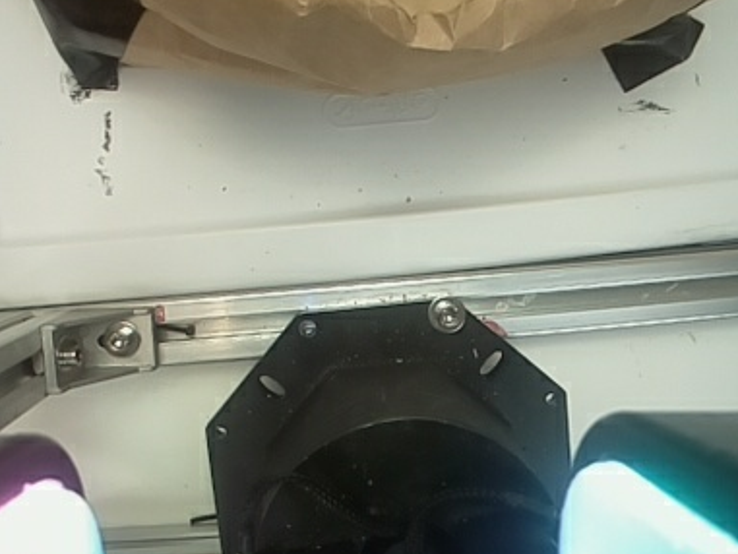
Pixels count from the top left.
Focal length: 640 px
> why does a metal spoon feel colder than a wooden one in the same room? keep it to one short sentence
metal conducts heat away from your hand faster than wood does.
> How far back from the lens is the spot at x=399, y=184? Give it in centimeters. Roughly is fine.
Maybe 27cm.
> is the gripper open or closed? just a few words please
it looks open
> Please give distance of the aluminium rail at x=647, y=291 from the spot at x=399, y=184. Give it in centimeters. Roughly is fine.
Just about 11cm.
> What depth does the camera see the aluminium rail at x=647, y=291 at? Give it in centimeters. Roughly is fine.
Maybe 27cm.
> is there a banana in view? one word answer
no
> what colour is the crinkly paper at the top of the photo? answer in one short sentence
the crinkly paper is brown.
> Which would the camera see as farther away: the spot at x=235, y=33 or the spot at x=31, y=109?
That would be the spot at x=31, y=109.
